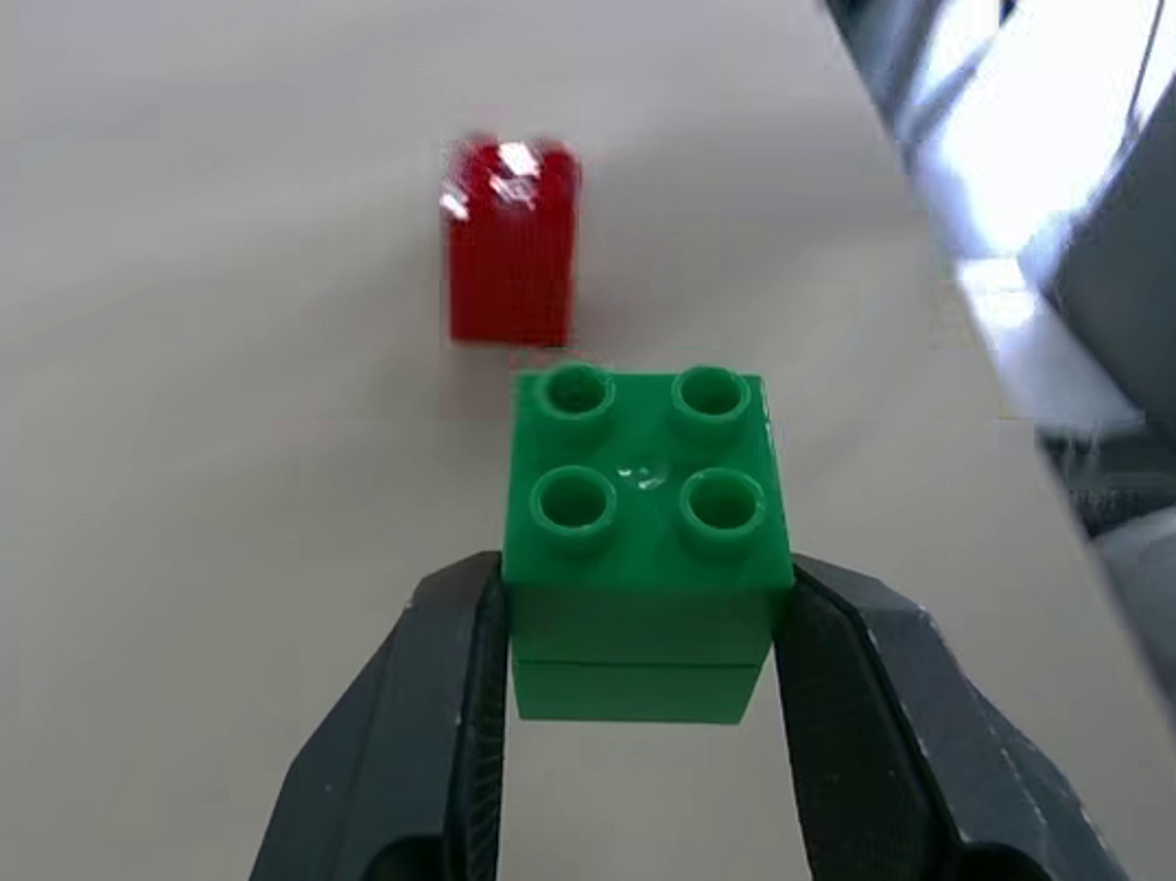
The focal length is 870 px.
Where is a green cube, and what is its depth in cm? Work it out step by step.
Pixel: (648, 512)
Opposite edges: (506, 541), (788, 546)
Span in pixels = √((788 - 506)² + (546 - 541)²) = 282 px
Actual span ≈ 3.0 cm
Depth = focal length · actual span / span in pixels = 870 · 3.0 / 282 = 9.3 cm
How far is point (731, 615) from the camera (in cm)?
9.5
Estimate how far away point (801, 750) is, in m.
0.089
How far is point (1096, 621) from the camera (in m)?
0.183
